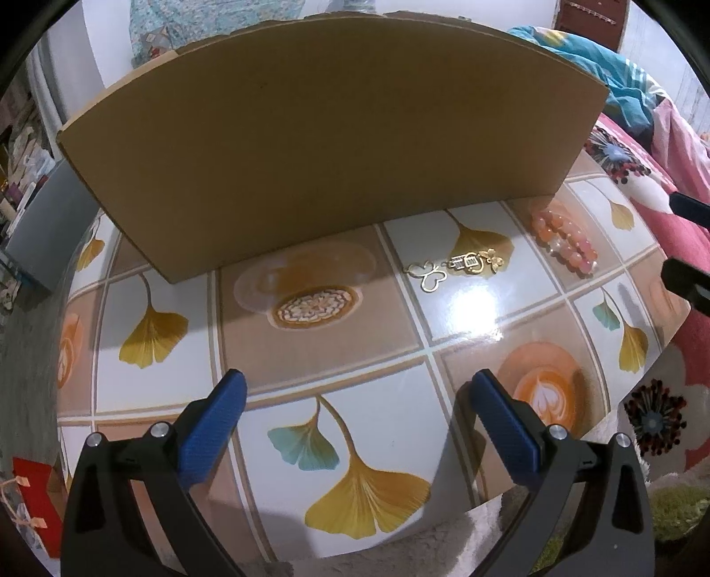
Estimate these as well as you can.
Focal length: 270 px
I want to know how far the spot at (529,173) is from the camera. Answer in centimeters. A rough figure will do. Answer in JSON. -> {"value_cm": 14}
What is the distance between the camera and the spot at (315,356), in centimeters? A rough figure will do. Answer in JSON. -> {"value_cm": 12}
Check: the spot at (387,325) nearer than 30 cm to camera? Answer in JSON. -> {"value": true}
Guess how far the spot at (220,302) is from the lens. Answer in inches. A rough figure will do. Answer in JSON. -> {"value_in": 5}
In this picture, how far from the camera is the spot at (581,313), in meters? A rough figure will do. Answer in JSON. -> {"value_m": 0.12}
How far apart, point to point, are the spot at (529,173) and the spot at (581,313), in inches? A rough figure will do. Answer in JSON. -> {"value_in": 4}
